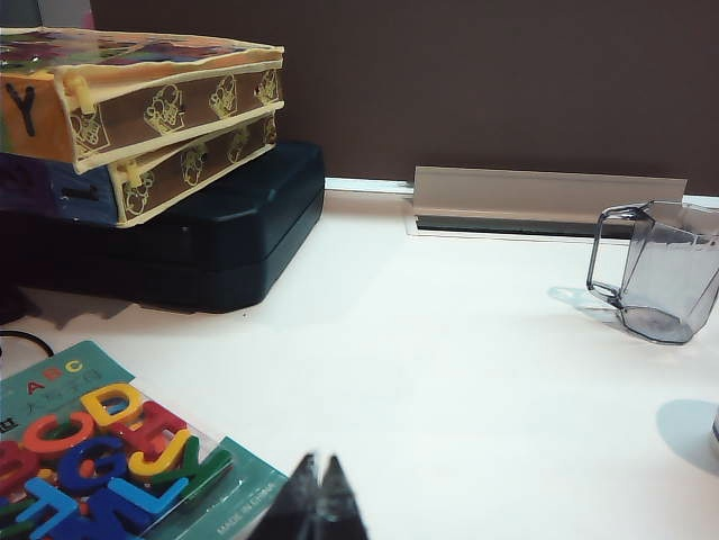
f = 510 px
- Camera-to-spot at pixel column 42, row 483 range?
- 22.6 cm.
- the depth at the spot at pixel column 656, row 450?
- 32.4 cm.
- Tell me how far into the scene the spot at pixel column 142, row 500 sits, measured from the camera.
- 22.0 cm.
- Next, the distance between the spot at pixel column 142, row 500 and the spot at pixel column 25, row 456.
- 6.9 cm.
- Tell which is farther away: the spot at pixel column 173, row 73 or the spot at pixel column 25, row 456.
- The spot at pixel column 173, row 73.
